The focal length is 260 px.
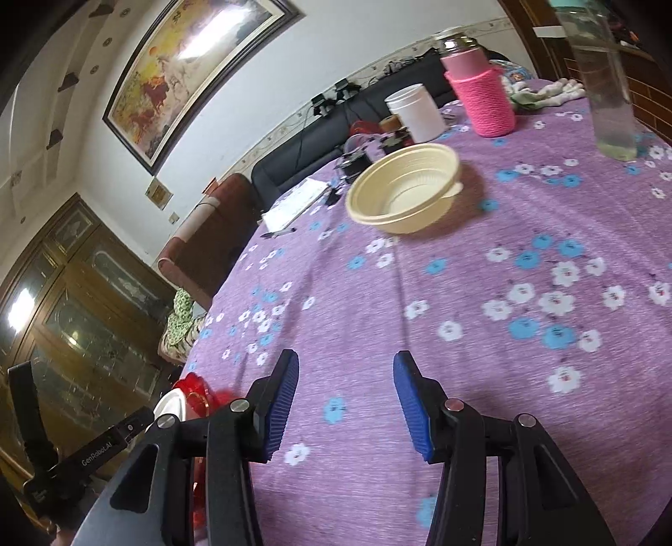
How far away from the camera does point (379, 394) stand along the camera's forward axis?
0.18m

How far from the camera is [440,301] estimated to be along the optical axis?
200mm

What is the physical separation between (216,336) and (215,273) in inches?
44.66

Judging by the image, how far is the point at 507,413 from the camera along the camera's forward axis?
0.12 meters

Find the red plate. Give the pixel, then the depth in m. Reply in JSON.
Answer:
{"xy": [197, 388], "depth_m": 0.246}

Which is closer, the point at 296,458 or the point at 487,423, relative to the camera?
the point at 487,423

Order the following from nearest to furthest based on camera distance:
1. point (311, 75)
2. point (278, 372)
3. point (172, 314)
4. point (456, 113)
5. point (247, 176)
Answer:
point (278, 372) → point (456, 113) → point (311, 75) → point (247, 176) → point (172, 314)

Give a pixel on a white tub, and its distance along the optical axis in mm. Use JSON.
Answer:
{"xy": [416, 109], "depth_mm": 370}

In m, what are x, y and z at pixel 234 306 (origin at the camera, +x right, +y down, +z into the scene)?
(-0.197, 0.033, 0.445)

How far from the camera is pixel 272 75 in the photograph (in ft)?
4.00

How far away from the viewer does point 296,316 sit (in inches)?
12.00

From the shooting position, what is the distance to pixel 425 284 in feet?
0.72

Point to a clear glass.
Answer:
(609, 80)

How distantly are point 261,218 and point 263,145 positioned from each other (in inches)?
22.63

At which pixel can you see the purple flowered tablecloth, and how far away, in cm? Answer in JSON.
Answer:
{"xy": [483, 336], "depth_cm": 15.9}

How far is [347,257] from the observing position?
323 mm

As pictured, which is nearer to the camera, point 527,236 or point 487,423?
point 487,423

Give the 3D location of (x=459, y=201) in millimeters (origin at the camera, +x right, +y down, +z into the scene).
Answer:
(132, -98, 259)

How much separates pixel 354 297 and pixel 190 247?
1358mm

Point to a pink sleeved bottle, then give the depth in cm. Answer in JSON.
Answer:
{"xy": [483, 92], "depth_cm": 24.3}

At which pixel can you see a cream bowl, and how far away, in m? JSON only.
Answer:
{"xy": [402, 189], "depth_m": 0.328}

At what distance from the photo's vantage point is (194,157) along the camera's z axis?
1704 mm

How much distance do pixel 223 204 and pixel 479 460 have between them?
1811 millimetres
